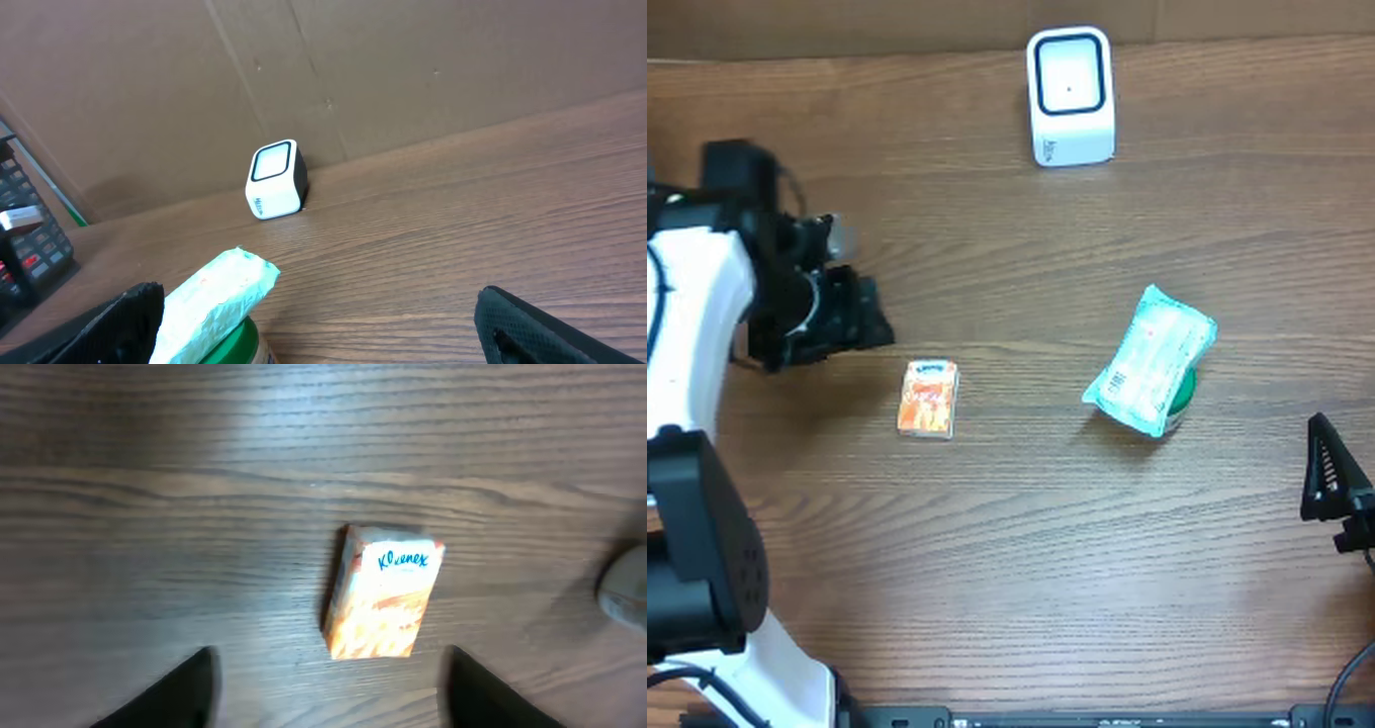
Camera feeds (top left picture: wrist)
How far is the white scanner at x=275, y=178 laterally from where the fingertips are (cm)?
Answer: left by 7.6 centimetres
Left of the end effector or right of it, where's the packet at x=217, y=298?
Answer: left
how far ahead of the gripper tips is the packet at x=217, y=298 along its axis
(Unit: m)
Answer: 0.104 metres
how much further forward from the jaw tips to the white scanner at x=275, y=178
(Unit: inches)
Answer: 16.2 inches
